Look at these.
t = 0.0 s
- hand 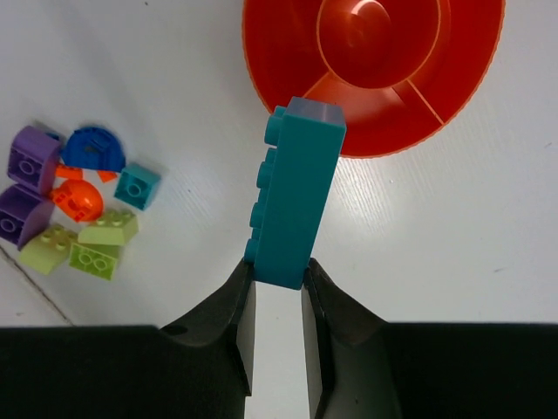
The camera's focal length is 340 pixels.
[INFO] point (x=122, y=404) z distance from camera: 3.6 cm
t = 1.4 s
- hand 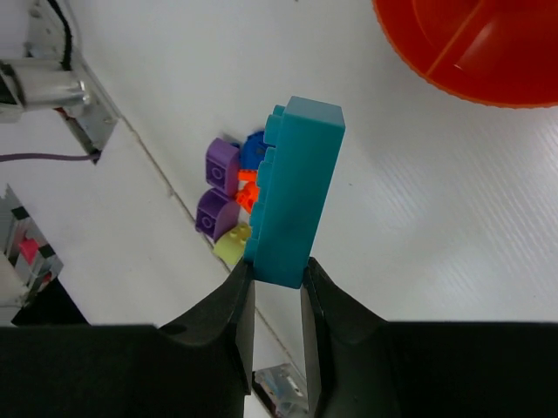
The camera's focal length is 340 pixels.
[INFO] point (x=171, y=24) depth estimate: 36.1 cm
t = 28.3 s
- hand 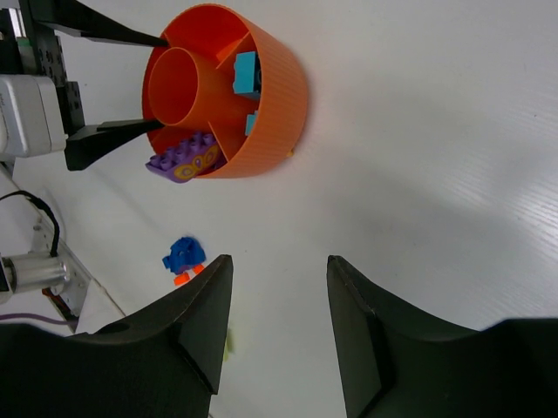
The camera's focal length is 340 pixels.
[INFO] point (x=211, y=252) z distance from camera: 43.0 cm
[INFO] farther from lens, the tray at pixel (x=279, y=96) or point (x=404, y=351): the tray at pixel (x=279, y=96)
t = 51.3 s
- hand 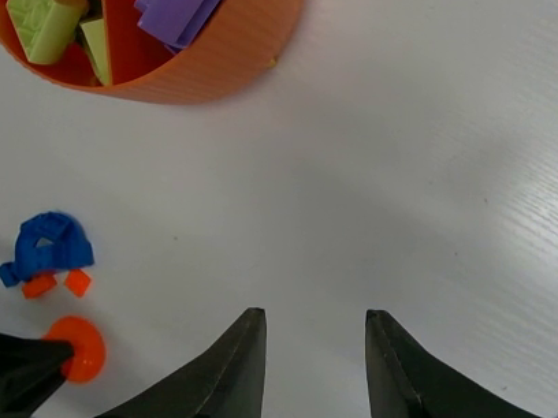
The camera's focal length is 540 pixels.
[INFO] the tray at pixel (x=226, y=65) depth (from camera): 25.9 cm
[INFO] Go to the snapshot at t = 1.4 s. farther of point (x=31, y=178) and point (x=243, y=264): point (x=31, y=178)
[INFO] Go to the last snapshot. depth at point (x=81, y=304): 37.7 cm
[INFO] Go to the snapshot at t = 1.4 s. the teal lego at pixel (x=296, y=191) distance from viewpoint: 11.6 cm
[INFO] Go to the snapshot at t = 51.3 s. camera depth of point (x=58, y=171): 37.5 cm
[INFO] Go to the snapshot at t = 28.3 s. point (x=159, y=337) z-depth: 6.5 cm
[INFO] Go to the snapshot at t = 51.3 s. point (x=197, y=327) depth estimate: 34.4 cm
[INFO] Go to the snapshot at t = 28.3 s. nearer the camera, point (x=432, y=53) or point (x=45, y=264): point (x=432, y=53)
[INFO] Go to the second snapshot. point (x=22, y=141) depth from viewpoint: 66.6 cm
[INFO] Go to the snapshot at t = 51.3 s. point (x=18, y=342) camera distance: 33.7 cm
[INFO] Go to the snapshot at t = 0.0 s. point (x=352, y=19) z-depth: 25.9 cm
